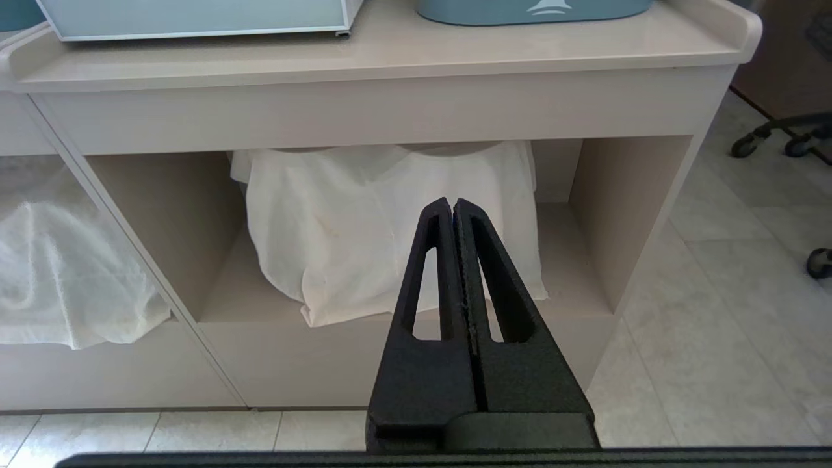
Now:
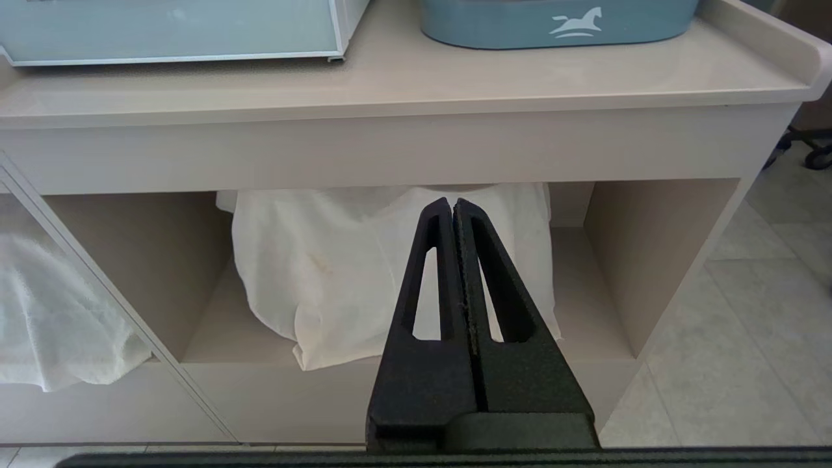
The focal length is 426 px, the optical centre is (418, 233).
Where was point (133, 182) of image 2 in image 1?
[166, 141]
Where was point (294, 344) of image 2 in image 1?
[301, 305]
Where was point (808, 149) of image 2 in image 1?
[787, 138]
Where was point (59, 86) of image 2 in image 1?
[103, 57]
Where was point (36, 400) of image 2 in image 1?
[64, 360]
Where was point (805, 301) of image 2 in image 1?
[781, 277]
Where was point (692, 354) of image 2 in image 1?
[674, 326]
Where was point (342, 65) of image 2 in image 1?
[348, 40]
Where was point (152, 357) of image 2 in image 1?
[171, 317]
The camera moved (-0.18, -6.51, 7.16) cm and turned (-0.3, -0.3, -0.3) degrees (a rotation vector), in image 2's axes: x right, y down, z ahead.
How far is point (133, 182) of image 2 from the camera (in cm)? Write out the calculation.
Same point in image 1: (166, 141)
Lens distortion: small
Without the rotation = (166, 141) rotated by (0.3, 0.3, 0.3) degrees = (169, 138)
Parallax in y = 138 - 182 = -44 px
Pixels from centre = 138 - 233 = -95 px
Depth = (focal length * move down - pixels from centre * move ahead) / parallax = (426 * (-6.51) - (-95) * 7.16) / (-44) = (-2773.26 - (-680.2)) / (-44) = -2093.06 / (-44) = 47.6 cm
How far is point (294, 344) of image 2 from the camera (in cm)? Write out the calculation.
Same point in image 1: (301, 305)
Lens distortion: small
Without the rotation = (301, 305) rotated by (0.3, 0.3, 0.3) degrees = (303, 302)
Parallax in y = 302 - 344 = -42 px
Pixels from centre = 302 - 233 = 69 px
Depth = (focal length * move down - pixels from centre * move ahead) / parallax = (426 * (-6.51) - 69 * 7.16) / (-42) = (-2773.26 - 494.04) / (-42) = -3267.3 / (-42) = 77.8 cm
